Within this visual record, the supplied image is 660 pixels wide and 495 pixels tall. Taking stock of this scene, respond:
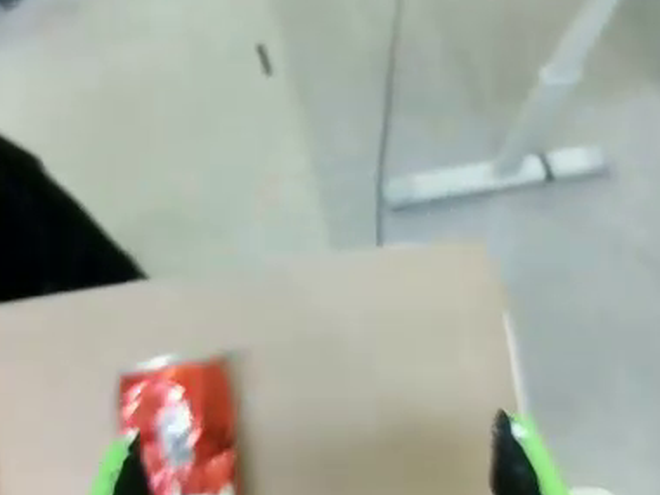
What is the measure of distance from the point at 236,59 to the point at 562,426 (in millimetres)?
1064

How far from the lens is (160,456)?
26.5 centimetres

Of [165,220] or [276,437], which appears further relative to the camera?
[165,220]

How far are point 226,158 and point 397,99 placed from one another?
1.314ft

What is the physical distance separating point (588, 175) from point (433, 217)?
393mm

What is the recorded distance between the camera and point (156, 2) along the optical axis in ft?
4.671

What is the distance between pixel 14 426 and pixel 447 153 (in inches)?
46.41

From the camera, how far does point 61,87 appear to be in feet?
4.437

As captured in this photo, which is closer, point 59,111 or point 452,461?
point 452,461

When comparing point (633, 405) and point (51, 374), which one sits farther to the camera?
point (633, 405)

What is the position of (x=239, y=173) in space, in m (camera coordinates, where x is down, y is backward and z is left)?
(-0.158, -1.327, 0.191)

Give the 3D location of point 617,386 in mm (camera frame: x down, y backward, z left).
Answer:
(288, -1228, -619)

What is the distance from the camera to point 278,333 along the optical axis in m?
0.316

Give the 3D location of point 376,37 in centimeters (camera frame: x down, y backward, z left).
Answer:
(-48.8, -140.1, -11.0)

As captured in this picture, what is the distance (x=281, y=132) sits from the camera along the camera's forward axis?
1.350 meters

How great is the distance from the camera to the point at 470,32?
1.427 m

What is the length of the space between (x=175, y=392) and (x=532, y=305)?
114.0 centimetres

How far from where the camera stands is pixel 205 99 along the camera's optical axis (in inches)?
53.45

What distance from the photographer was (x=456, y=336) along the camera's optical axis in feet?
1.042

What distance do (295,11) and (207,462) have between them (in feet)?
4.335

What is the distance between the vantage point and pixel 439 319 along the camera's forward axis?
0.320 m
